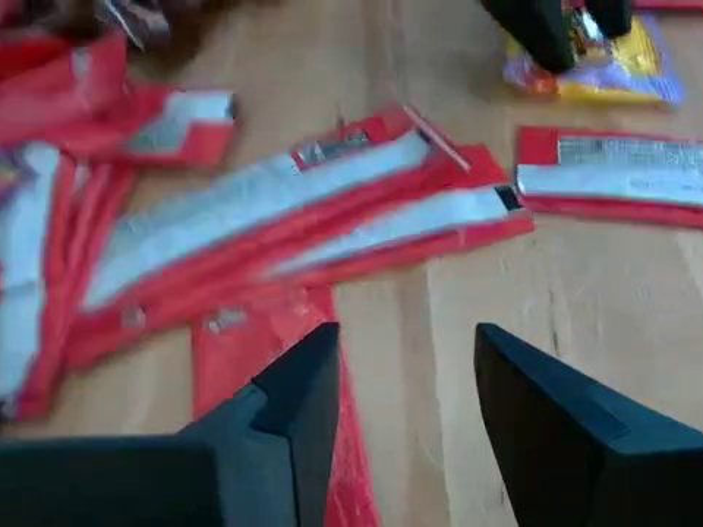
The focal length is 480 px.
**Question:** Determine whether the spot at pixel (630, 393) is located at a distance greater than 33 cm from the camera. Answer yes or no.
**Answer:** no

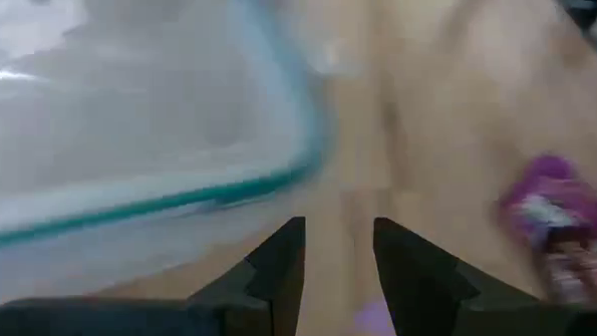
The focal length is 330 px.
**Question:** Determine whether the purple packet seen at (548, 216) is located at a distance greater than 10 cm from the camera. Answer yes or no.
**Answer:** yes

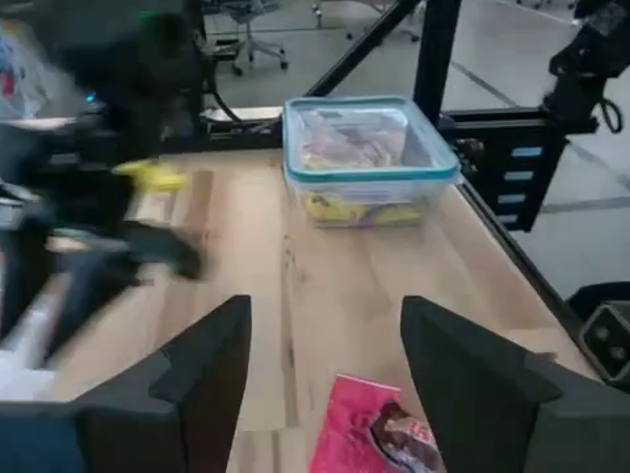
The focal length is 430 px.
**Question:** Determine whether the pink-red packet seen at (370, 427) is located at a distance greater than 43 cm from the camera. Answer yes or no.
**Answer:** no

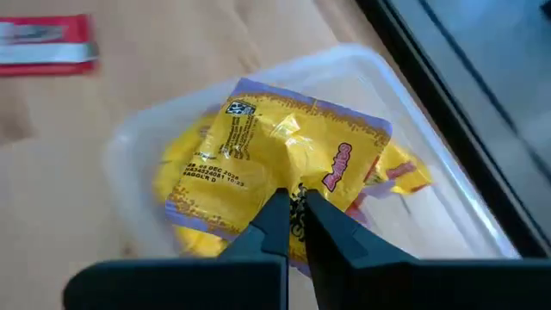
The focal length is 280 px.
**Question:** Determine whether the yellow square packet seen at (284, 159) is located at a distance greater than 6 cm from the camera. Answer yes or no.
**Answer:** yes

